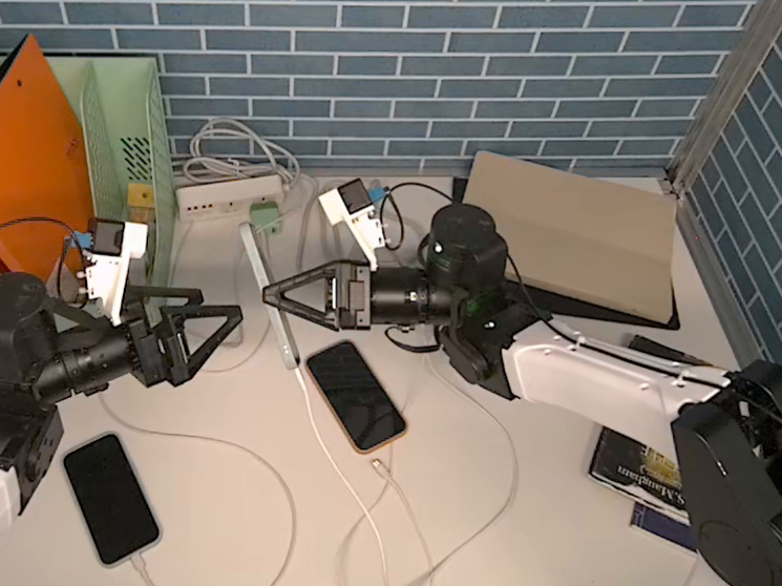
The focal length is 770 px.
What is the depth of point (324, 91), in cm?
115.1
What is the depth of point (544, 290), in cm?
109.5
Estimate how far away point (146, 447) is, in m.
0.942
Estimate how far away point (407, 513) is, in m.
0.891
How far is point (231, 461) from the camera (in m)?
0.932
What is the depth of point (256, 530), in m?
0.852
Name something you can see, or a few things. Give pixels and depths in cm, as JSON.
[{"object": "phone in green case", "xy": [111, 504], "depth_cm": 87.1}]
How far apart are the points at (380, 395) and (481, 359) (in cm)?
30.4
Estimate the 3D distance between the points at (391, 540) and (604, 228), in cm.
59.9
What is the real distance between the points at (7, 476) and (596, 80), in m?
0.972
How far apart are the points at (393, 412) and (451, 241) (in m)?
0.356
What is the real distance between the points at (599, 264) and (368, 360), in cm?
38.9
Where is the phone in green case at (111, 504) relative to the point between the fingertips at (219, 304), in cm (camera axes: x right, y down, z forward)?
-13.3, 23.7, 13.4
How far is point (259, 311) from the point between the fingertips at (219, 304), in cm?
3.9
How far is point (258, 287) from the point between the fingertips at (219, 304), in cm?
4.0
